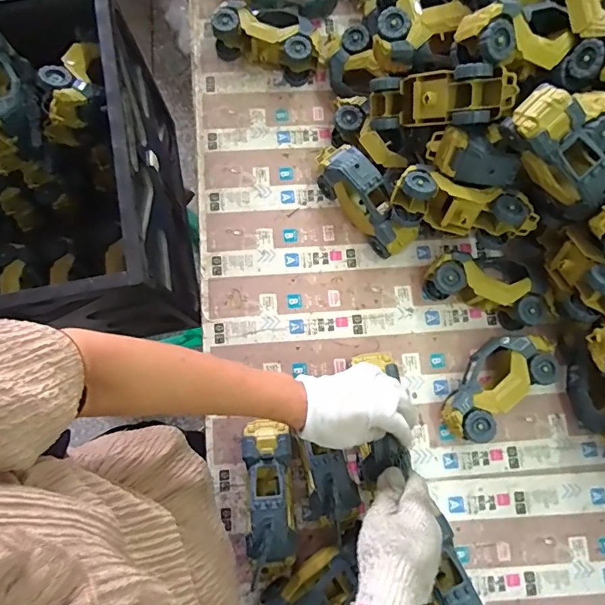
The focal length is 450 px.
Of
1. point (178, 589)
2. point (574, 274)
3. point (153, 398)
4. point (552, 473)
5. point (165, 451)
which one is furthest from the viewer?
point (552, 473)

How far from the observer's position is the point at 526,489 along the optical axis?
59.1 cm

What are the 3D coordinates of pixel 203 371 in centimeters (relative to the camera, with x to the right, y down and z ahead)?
(-8.8, 6.2, 40.5)

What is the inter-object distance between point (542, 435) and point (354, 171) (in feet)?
1.408

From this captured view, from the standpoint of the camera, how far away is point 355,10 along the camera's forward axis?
2.303ft

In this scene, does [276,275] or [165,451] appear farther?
[276,275]

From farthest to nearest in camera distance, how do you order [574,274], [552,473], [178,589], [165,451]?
[552,473], [574,274], [165,451], [178,589]

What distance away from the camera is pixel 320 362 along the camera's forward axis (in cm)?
61.0

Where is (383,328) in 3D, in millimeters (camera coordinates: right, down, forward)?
(111, 36, 620)

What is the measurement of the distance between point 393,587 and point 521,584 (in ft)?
0.916

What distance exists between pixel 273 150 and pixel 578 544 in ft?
2.201

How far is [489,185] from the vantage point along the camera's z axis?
538 millimetres

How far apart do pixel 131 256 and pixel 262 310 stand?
0.186 meters

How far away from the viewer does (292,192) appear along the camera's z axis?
2.131 feet

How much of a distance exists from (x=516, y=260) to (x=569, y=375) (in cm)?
17.2

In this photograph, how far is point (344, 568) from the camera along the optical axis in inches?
20.02

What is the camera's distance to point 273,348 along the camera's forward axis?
612mm

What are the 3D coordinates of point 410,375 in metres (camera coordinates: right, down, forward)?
(0.146, 0.099, 0.614)

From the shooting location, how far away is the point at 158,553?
0.335m

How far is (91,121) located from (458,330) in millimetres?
577

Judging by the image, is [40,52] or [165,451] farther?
[40,52]

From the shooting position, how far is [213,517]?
0.484m

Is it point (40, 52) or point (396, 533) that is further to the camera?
point (40, 52)
